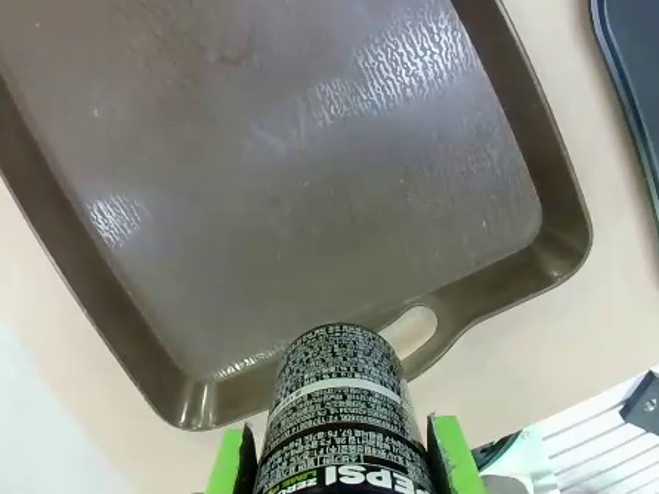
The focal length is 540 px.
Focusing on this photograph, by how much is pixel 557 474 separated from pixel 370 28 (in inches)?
20.29

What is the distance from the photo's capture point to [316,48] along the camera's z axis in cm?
27.0

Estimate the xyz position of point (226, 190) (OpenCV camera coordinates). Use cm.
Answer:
(-5.8, -3.3, 29.8)

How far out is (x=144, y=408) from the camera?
14.07 inches

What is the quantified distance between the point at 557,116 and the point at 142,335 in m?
0.284

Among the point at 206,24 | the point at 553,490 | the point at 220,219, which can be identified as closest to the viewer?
the point at 206,24

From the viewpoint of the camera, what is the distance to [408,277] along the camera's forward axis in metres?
0.310

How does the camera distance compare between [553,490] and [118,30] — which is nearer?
[118,30]

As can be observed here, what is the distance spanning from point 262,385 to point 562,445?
0.376 m

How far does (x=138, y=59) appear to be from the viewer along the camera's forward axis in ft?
0.904

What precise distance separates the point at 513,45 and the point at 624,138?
93 mm

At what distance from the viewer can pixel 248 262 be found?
312 millimetres

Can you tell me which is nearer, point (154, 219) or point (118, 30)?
point (118, 30)

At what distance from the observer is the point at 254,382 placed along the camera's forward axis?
330mm

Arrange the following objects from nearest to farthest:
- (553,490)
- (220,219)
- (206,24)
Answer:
(206,24) → (220,219) → (553,490)

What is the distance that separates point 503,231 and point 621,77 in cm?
11.5

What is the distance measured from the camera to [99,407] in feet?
1.182

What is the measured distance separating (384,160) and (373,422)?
191 mm

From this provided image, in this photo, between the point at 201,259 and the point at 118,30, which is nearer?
the point at 118,30

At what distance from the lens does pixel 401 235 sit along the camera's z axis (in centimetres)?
30.2

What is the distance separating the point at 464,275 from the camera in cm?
30.7

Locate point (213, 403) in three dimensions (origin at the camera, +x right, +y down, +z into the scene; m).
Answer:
(-0.076, 0.101, 0.335)

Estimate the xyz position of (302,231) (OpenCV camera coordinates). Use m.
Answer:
(-0.015, -0.009, 0.304)
